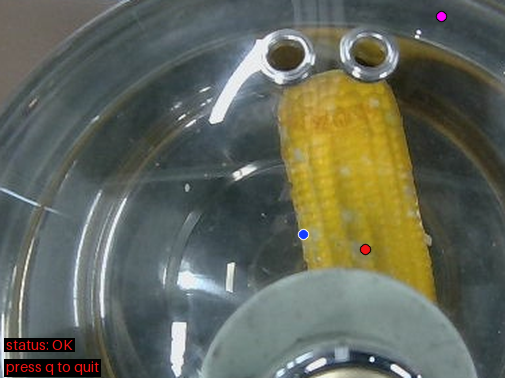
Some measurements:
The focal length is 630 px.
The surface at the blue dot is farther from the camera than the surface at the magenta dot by 5 centimetres.
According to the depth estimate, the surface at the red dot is 23 centimetres from the camera.
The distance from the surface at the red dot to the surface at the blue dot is 3 centimetres.
